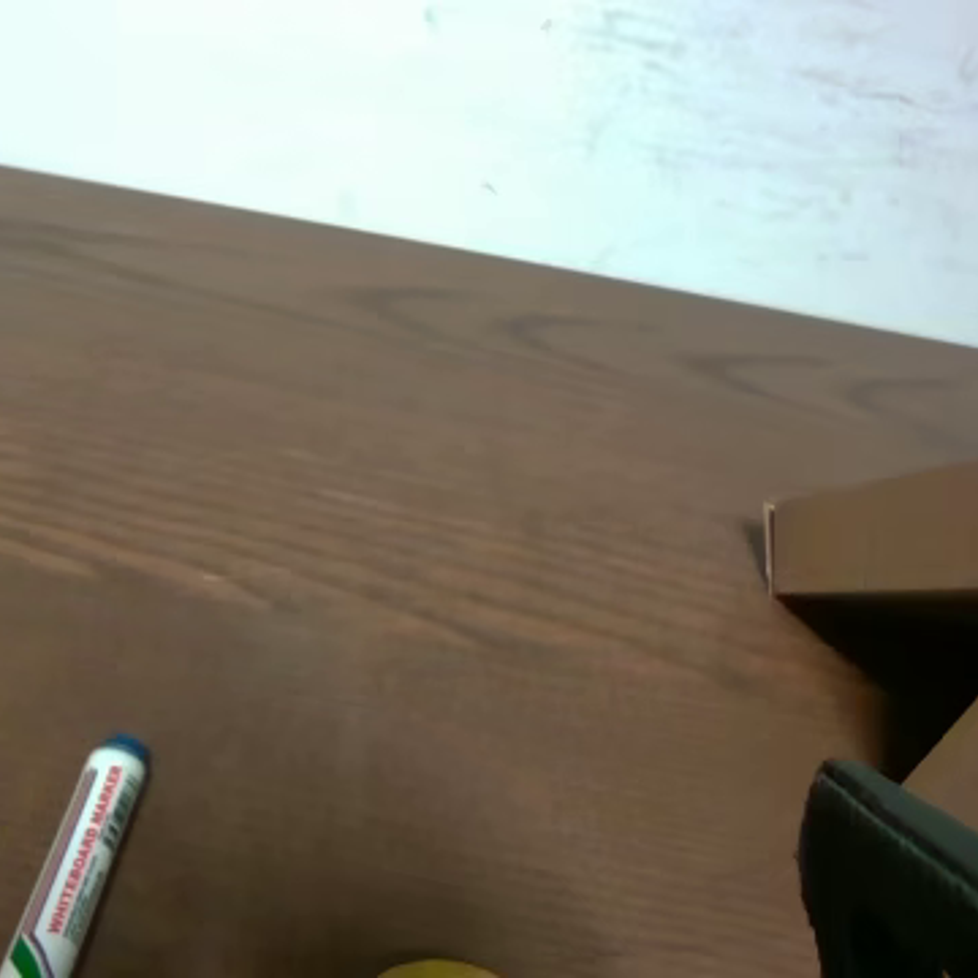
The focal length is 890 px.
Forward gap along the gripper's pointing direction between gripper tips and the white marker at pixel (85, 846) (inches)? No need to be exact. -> 3
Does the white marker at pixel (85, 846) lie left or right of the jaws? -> left
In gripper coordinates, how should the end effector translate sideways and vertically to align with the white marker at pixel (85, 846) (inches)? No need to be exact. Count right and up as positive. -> (-3, -4)
